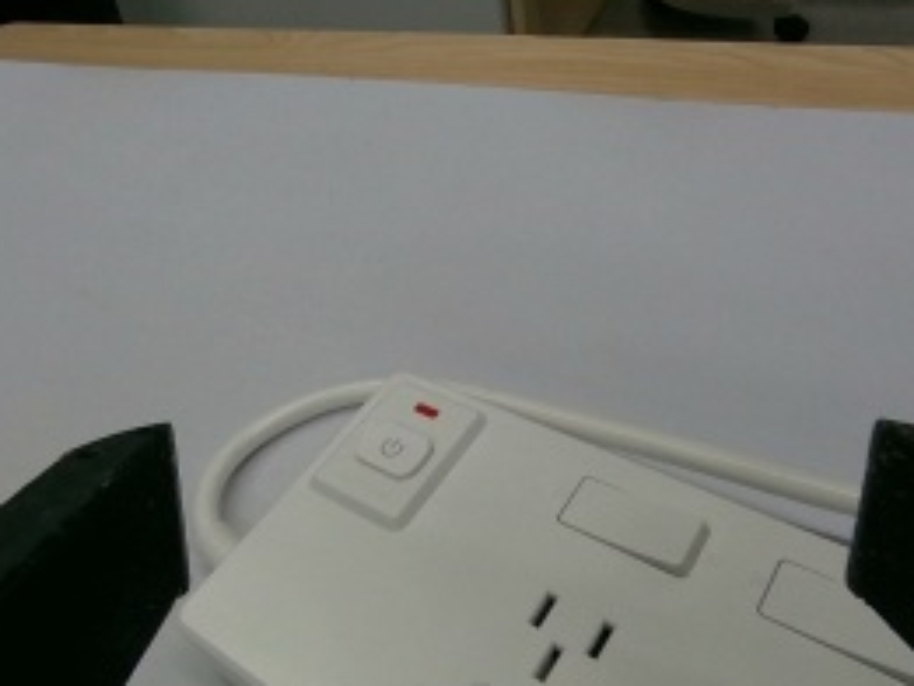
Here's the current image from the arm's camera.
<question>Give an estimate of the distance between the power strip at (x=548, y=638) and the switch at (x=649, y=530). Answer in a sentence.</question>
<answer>It comes to 1.2 inches.</answer>
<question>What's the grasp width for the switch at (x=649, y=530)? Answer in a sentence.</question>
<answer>I'd put it at 0.5 inches.</answer>
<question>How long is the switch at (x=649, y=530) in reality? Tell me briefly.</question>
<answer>Around 1.1 inches, longest side.</answer>
